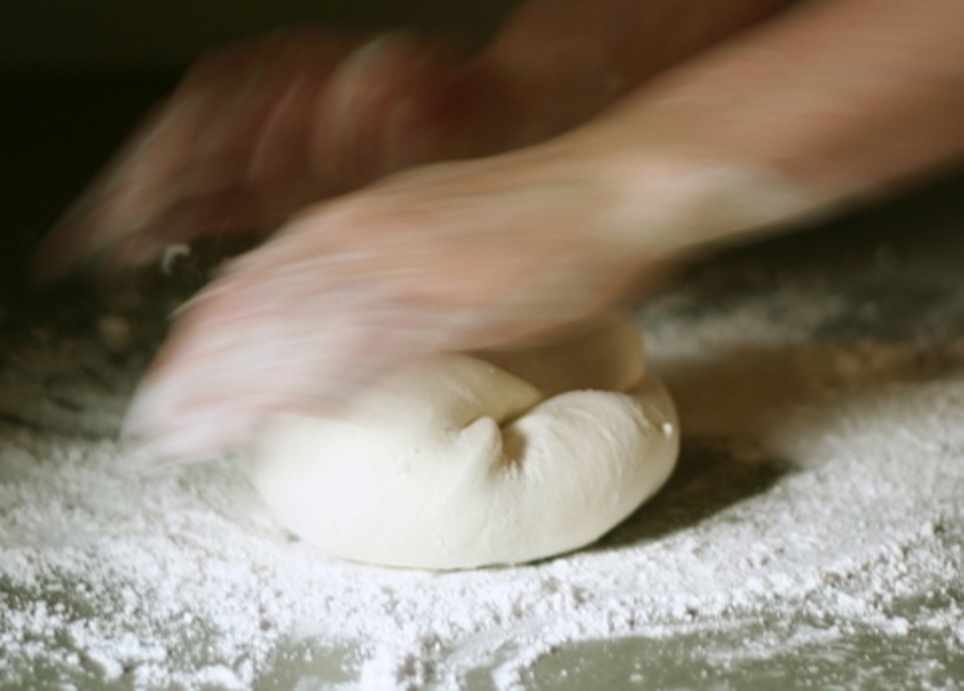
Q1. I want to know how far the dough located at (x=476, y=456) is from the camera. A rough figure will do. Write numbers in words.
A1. Fifty-six centimetres

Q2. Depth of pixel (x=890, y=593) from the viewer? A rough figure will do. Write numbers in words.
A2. Fifty-five centimetres

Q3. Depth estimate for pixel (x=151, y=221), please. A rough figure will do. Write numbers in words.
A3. Sixty-one centimetres

